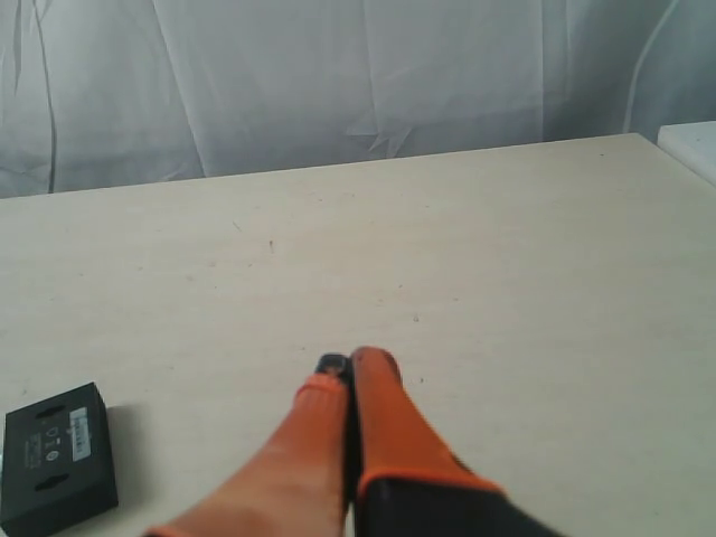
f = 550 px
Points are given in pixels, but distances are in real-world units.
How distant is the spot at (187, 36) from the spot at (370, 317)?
44.9 cm
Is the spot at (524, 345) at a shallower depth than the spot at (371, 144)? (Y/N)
Y
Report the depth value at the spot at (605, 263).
46.6 cm
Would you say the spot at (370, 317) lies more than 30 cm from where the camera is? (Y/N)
Y
